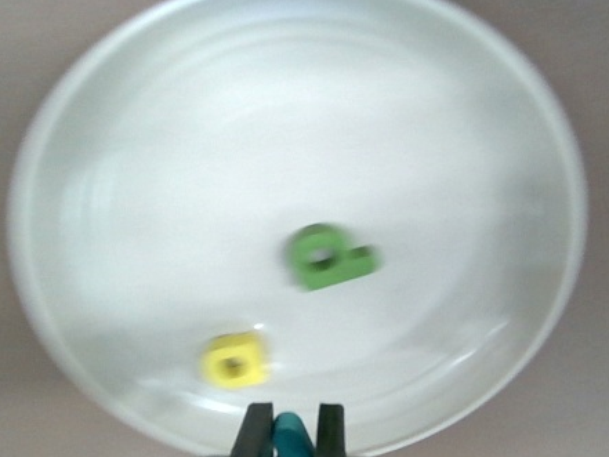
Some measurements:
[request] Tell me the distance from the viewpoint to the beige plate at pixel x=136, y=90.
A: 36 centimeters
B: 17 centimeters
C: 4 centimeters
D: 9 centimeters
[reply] B
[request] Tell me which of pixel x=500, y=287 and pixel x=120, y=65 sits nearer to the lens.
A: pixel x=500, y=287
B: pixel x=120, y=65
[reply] B
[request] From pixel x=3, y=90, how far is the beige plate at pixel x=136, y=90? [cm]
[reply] 5 centimeters.
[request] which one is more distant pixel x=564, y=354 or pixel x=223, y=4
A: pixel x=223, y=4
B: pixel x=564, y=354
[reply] B
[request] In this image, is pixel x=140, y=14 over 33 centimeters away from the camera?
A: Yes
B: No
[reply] B
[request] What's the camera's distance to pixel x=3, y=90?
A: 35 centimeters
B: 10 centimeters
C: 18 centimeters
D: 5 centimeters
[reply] C
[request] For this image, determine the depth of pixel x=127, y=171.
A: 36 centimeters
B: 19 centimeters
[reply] B
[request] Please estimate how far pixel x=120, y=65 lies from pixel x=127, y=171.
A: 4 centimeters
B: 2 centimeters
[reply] A
